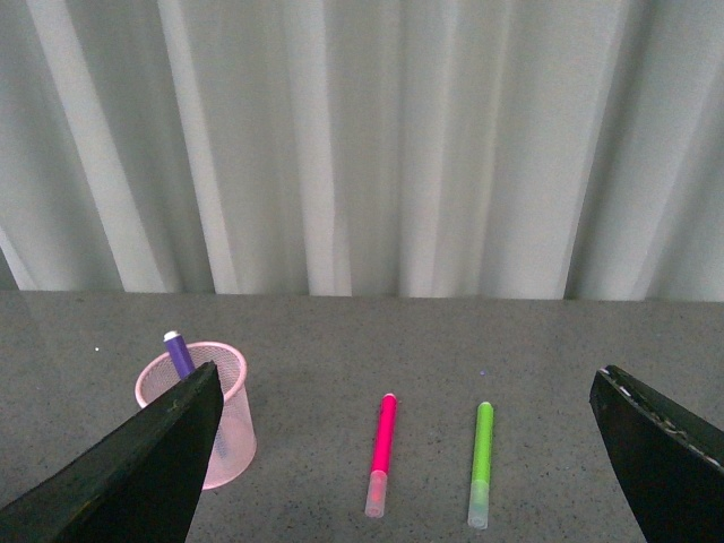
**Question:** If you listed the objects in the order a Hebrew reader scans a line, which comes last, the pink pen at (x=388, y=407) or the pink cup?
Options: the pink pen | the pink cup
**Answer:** the pink cup

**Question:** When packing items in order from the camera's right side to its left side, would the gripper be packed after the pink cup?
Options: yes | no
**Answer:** no

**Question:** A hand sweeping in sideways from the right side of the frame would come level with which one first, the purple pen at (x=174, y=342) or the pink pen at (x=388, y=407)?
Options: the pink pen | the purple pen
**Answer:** the pink pen

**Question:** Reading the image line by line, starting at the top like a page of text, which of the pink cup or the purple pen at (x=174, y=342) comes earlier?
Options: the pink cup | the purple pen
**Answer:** the purple pen

